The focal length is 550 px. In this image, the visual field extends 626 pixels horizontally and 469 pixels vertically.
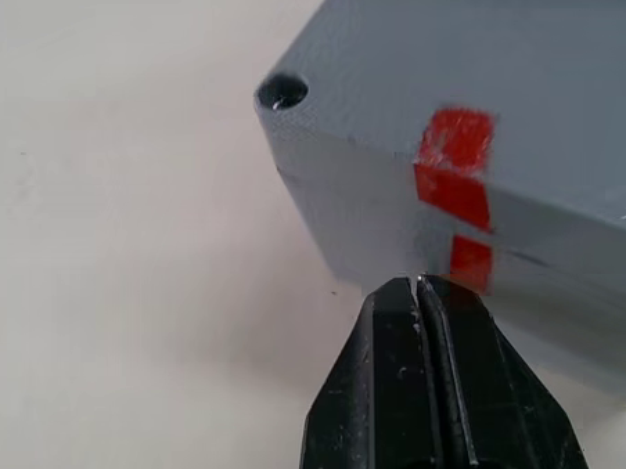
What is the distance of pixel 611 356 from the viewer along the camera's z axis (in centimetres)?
8.8

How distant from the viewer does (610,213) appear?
0.063 meters

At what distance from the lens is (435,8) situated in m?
0.086

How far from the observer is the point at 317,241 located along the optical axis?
11.5cm

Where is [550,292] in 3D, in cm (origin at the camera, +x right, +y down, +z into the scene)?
(3.7, 0.9, 8.1)

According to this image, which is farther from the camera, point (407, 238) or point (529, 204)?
point (407, 238)

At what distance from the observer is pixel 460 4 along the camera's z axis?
0.278 ft

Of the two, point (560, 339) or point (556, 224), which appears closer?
point (556, 224)

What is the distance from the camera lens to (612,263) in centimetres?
6.8

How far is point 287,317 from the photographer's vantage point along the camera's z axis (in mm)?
130

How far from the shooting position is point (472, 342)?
0.239 ft

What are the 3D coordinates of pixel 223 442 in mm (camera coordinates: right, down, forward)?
(-20, 46, 121)

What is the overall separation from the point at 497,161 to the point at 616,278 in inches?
0.90

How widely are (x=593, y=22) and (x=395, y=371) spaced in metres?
0.058

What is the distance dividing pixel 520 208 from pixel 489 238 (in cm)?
1.0

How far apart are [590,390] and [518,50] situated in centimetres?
7.0

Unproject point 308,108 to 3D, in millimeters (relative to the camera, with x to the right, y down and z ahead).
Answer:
(-1, -19, 82)

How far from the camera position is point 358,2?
9.1cm

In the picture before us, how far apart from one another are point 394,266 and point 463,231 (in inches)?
0.91

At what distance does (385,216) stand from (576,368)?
0.049 meters

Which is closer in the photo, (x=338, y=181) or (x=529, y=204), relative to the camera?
(x=529, y=204)
